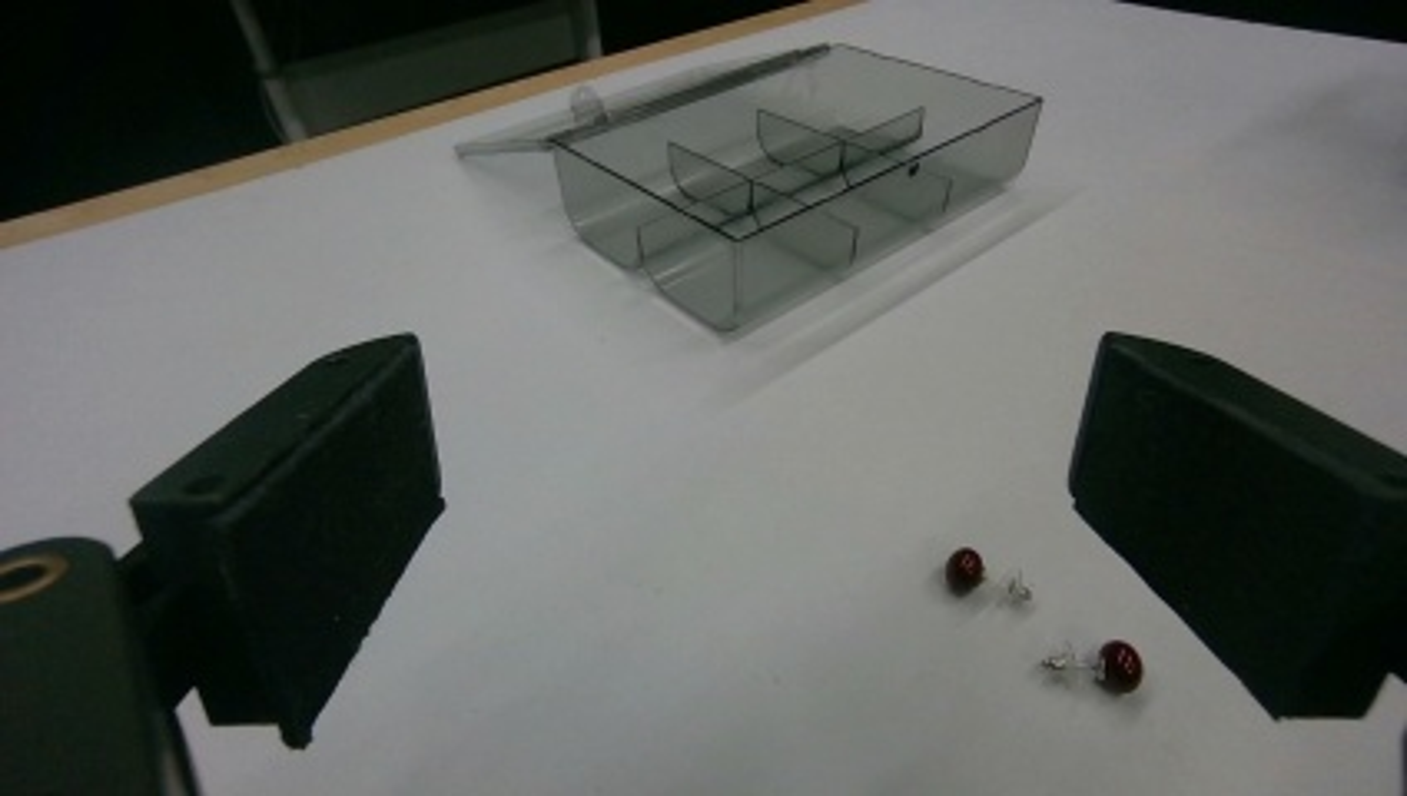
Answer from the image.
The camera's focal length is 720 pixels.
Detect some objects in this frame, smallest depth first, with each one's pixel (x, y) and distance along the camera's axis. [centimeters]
1. red stud earring: [1116, 668], 16.3 cm
2. red stud earring: [963, 572], 18.4 cm
3. clear plastic compartment box: [741, 194], 32.3 cm

